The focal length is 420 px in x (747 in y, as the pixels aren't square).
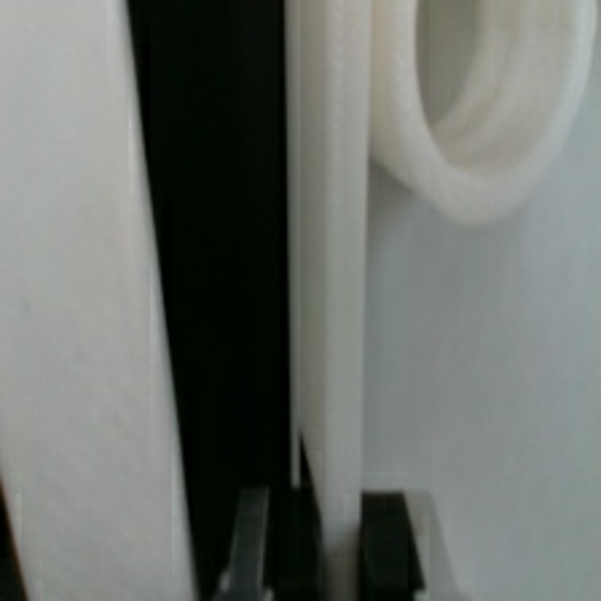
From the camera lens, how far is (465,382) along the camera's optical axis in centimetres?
9.7

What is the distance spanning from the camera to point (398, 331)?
91mm

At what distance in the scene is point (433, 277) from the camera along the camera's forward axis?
0.296ft

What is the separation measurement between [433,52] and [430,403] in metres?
0.04

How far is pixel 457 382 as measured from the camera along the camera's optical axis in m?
0.10

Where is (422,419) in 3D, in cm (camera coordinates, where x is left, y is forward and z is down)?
(-2.7, 9.6, 1.6)

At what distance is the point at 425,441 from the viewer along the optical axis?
9.7 cm

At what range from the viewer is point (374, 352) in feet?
0.30

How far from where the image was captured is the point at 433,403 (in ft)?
0.31

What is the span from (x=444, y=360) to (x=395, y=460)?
0.02m

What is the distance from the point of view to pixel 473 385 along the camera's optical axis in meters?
0.10

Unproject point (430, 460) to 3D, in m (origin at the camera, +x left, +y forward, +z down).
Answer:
(-0.029, 0.098, 0.021)

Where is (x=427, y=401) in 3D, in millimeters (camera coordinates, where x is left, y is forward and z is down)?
(-28, 95, 13)

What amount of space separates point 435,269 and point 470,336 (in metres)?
0.01

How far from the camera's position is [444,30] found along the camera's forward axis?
0.266 feet
